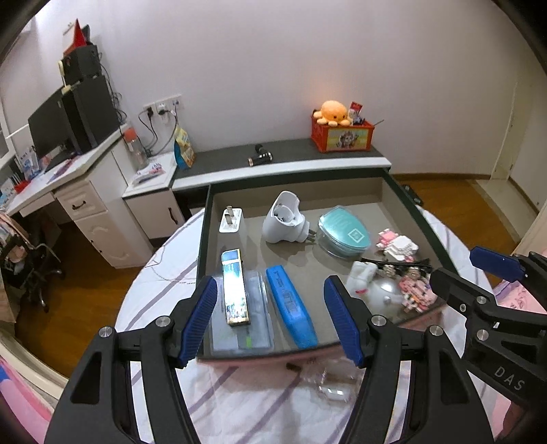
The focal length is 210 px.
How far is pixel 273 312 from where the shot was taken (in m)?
0.215

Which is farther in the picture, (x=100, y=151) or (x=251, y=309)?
(x=100, y=151)

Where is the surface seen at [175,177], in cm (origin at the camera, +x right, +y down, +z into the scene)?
(-49.6, -25.6, 103.4)

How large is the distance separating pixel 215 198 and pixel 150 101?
3.597ft

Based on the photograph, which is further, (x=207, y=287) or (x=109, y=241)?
(x=109, y=241)

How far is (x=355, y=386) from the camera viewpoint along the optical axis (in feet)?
0.479

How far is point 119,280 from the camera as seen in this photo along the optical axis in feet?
3.477

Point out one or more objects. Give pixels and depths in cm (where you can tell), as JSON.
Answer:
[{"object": "clear pouch", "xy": [259, 328]}, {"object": "teal-lidded container", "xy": [343, 232], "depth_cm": 24.2}, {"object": "blue case", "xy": [290, 307], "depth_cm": 20.2}, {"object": "white charger", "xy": [230, 220], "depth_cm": 24.3}, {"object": "tray", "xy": [204, 260], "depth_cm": 21.7}, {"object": "slim box", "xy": [234, 290], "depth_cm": 18.6}]

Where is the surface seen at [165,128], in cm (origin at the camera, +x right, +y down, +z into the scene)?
(-61.5, -57.5, 105.5)

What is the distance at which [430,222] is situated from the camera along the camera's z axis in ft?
0.929

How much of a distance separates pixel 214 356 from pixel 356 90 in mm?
1409

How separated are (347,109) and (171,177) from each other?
111.1 cm

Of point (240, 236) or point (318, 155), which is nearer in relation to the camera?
point (240, 236)

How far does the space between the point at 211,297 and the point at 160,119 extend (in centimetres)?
126.7

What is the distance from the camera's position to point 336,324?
8.9 cm

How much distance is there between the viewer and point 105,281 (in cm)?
105.3

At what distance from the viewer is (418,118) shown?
1.136m

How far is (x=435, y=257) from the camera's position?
0.647 feet
